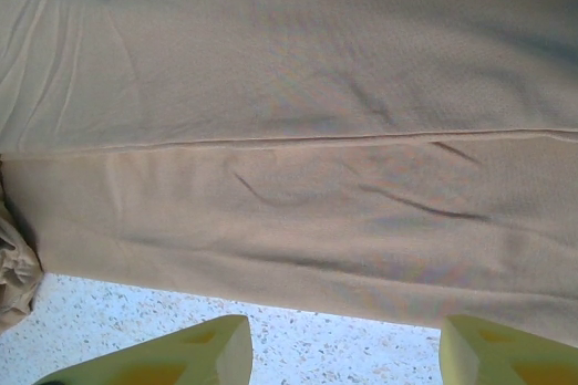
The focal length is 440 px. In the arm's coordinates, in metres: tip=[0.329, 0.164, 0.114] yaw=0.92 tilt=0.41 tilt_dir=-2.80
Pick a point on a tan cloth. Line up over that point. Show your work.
Tan cloth: pixel (326, 38)
Spot straight below the gripper: (425, 201)
Offset right in the picture ~ -0.044 m
Offset up in the picture ~ 0.069 m
Picture right, in the arm's axes = (cos(yaw), sin(yaw)) = (cos(0.92), sin(0.92)) = (0.606, 0.796)
Picture up, in the arm's axes = (-sin(yaw), cos(yaw)) = (-0.796, 0.606)
Move = offset right * picture right + offset up * picture up = -0.044 * (0.606, 0.796) + 0.069 * (-0.796, 0.606) = (-0.082, 0.007) m
New position = tip + move = (0.329, 0.164) + (-0.082, 0.007) = (0.247, 0.171) m
Distance to move = sqrt((-0.082)**2 + 0.007**2) = 0.082 m
Lined up already (within 0.02 m)? 0.082 >= 0.02, so no
